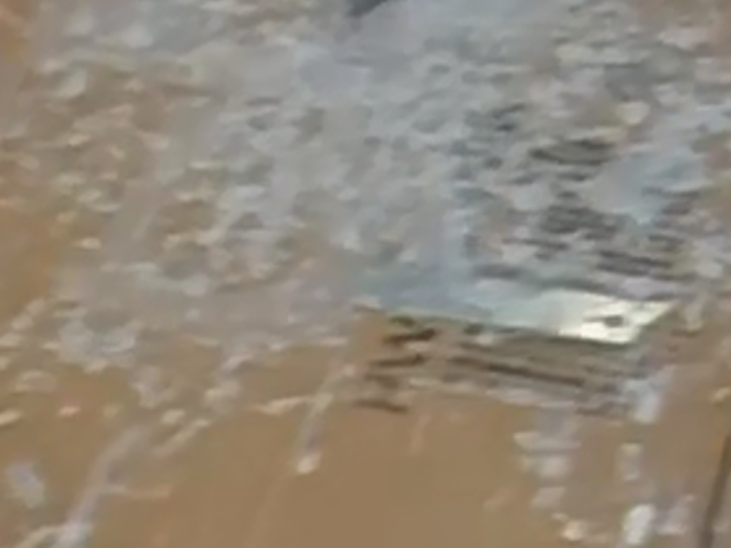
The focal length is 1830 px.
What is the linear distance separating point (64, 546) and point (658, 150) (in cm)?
21.9

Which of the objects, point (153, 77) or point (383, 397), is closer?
point (383, 397)

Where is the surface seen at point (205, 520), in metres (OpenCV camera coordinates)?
(-0.044, 0.068, 0.512)

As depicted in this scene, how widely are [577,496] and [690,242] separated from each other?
9.5cm

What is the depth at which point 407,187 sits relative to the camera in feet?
1.913

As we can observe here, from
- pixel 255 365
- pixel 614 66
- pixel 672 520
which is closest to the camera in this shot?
pixel 672 520

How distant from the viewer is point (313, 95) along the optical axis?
61.3cm

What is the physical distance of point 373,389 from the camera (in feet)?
1.753

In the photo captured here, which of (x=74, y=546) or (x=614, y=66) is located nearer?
(x=74, y=546)

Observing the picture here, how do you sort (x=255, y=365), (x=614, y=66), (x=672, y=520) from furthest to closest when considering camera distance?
1. (x=614, y=66)
2. (x=255, y=365)
3. (x=672, y=520)

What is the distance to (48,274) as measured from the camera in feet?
1.901

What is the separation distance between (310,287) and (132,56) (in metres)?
0.124

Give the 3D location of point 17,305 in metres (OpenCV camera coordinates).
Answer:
(-0.107, 0.010, 0.575)

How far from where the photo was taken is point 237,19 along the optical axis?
643mm

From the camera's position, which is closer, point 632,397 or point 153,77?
point 632,397

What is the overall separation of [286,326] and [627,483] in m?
0.116

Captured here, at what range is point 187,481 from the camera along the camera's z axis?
0.525m

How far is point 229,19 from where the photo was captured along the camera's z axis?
0.642 meters

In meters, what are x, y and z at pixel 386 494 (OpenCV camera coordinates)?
(0.006, 0.062, 0.513)

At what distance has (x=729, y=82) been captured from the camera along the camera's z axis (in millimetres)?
592

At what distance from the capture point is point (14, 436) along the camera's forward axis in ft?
1.774

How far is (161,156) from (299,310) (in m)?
0.080

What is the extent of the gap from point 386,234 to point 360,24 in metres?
0.092
